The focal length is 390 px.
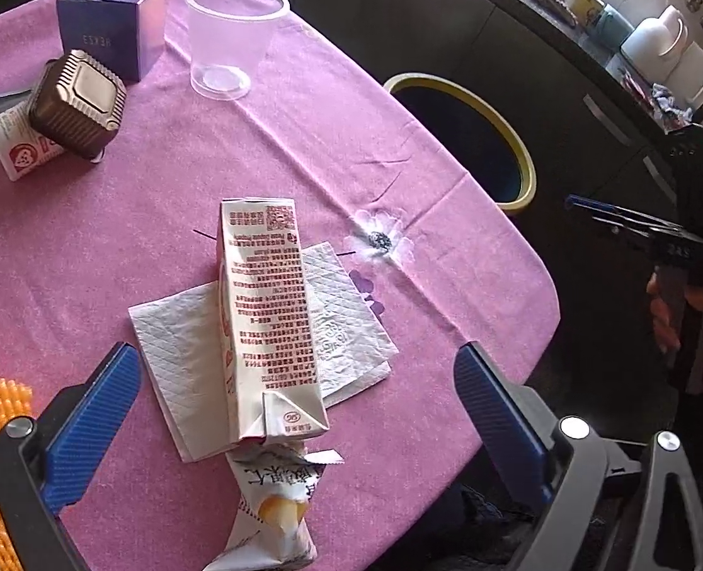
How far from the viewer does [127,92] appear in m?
0.238

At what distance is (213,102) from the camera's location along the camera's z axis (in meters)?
0.264

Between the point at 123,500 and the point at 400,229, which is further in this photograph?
the point at 400,229

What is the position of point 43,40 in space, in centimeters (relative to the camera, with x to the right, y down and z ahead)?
(-28.6, -22.7, 22.2)

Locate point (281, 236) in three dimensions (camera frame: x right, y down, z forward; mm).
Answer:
(-32, -23, 177)

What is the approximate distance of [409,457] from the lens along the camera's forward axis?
0.214 m

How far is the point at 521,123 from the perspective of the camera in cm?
70.5

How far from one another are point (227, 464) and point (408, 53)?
80.6cm

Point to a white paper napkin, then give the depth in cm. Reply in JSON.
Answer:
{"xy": [350, 331], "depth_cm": 22.7}

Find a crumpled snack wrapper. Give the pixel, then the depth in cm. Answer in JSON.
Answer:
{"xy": [268, 520], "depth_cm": 14.1}

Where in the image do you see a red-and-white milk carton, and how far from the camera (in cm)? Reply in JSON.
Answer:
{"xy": [268, 319], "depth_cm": 16.4}

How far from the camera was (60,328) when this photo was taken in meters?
0.165

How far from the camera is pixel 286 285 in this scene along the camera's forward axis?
0.170 m

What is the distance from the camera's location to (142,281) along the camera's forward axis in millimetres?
195

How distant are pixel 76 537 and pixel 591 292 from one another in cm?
112.5

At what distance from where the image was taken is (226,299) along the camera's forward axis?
16.4 cm

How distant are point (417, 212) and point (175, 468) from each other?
0.780ft

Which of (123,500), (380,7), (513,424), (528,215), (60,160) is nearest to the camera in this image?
(513,424)

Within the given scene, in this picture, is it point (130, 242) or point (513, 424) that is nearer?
point (513, 424)

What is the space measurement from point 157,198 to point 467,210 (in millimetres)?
241
